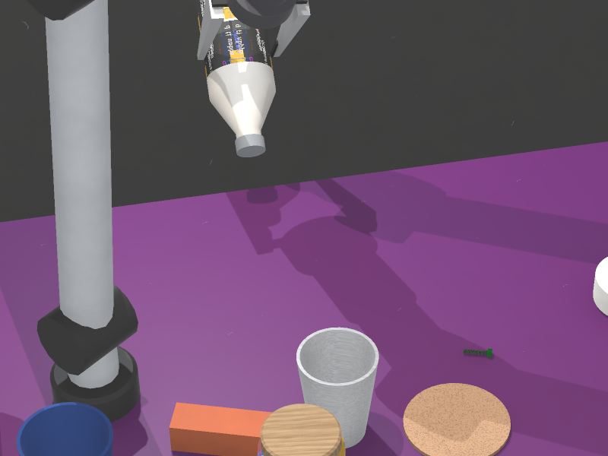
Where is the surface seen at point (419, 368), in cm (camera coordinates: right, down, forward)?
(10.8, 13.2, 167.4)

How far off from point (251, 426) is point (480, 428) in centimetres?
20.8

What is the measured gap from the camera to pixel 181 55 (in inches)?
82.78

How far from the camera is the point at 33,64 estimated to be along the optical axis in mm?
2072

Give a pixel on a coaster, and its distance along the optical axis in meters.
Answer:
(456,421), 1.617 meters

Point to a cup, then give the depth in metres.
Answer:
(340, 365), 1.605 metres

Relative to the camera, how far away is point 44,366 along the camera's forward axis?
1684mm

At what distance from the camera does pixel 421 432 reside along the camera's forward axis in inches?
63.26

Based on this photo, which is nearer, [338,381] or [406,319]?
[338,381]

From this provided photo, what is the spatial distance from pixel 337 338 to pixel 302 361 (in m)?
0.041

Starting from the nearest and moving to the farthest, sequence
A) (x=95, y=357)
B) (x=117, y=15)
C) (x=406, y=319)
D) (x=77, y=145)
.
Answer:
(x=77, y=145) → (x=95, y=357) → (x=406, y=319) → (x=117, y=15)

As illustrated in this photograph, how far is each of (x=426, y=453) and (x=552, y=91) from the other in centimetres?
78.2

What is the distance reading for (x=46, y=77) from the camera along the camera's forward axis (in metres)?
2.086

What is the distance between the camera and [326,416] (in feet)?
4.750

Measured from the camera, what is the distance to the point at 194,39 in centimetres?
209.1

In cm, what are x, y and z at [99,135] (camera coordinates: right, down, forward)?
(-16.2, -7.3, 141.2)

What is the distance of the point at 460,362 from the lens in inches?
66.13

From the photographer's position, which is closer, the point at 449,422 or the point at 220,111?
the point at 449,422

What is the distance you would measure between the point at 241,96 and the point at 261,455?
484 millimetres
